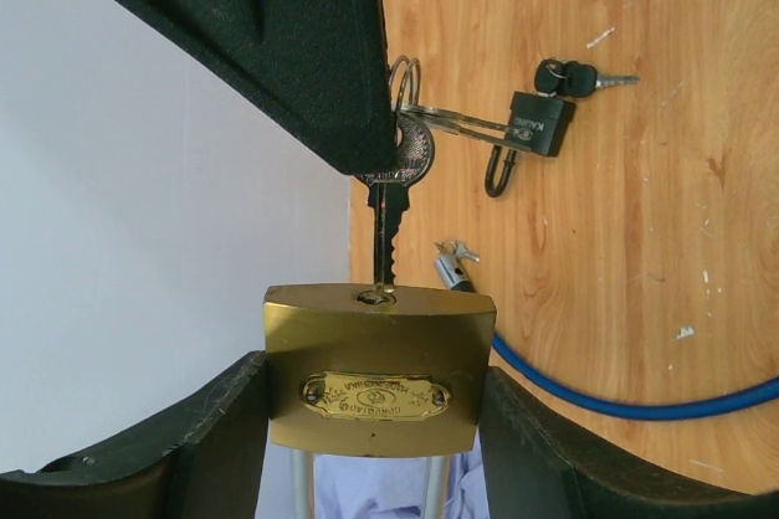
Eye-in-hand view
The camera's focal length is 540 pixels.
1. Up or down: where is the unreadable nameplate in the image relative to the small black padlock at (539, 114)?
down
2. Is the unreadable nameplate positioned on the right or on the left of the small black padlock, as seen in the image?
left
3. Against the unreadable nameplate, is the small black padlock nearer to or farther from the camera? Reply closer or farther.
farther
